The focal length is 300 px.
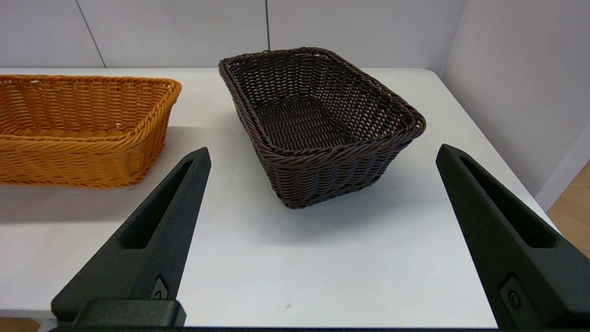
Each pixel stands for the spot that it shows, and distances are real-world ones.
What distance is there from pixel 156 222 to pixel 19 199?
0.418m

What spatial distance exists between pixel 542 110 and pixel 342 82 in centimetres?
27.8

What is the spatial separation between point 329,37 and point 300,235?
0.491m

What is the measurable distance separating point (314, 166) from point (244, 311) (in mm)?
144

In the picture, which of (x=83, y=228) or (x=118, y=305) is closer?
(x=118, y=305)

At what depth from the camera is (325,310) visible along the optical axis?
10.01 inches

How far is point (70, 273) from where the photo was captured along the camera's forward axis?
0.947ft

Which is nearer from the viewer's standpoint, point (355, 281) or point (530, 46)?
point (355, 281)

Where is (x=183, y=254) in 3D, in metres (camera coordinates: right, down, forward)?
(-0.035, 0.027, 0.093)

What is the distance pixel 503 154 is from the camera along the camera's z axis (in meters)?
0.478

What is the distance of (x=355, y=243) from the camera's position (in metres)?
0.309

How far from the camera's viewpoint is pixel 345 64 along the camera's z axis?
0.451m

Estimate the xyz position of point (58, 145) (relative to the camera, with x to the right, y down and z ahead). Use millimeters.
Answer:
(-249, -23, 309)

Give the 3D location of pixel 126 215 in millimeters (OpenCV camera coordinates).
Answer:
(-199, 56, 347)

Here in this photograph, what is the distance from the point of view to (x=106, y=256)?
0.072 m

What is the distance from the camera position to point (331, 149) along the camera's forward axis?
29.5cm

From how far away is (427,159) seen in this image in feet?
1.366

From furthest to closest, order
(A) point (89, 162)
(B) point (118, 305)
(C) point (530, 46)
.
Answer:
(C) point (530, 46) > (A) point (89, 162) > (B) point (118, 305)

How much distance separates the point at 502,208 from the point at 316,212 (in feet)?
0.851

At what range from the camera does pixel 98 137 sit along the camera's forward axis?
47.6 centimetres

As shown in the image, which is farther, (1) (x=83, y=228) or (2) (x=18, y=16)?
(2) (x=18, y=16)

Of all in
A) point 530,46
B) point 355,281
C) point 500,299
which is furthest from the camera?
point 530,46

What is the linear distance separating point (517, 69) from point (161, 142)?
0.542 metres
